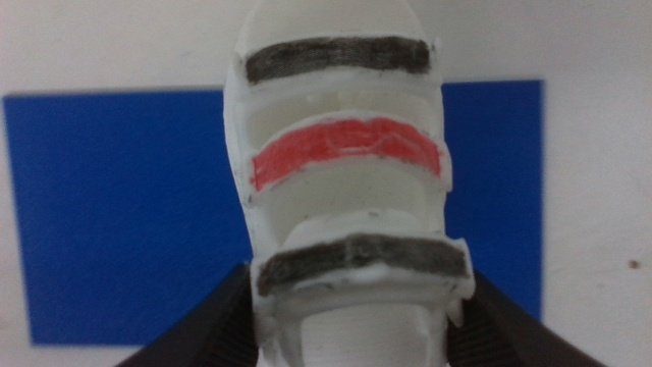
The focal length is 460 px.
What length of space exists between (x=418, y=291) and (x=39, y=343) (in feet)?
0.542

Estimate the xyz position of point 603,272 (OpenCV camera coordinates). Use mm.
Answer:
(105, 32, 170)

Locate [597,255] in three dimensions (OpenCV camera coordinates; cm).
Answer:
(10.2, 2.5, 17.0)

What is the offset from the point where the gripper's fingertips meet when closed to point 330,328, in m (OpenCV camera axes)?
(-0.005, -0.003, -0.025)

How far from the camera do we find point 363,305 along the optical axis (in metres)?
0.087

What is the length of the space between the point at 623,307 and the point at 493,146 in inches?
3.05

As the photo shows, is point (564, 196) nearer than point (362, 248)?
No

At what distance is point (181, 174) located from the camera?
17.4 cm

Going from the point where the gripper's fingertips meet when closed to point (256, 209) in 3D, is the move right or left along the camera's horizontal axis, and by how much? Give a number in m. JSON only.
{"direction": "left", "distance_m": 0.020}

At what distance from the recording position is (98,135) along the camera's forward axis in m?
0.173

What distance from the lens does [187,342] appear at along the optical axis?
82mm

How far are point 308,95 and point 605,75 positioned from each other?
127mm

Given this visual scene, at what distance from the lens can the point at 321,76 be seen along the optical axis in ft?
0.314

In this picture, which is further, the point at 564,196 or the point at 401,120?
the point at 564,196

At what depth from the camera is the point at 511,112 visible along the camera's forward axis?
0.167 meters

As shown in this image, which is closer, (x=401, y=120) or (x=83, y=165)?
(x=401, y=120)

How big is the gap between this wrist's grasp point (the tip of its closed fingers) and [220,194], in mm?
78

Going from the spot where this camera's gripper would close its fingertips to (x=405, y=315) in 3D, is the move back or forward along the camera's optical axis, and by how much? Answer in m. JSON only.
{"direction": "back", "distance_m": 0.025}

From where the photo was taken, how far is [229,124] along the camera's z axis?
0.171 metres

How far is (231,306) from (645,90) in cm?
16.3

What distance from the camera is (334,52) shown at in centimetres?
9.5

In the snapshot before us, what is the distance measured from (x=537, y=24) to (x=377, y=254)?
126 mm

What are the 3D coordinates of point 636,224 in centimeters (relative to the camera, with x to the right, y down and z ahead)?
(11.6, 1.4, 16.9)

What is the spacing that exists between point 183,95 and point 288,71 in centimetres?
8.7

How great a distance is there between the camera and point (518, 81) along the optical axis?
0.166m
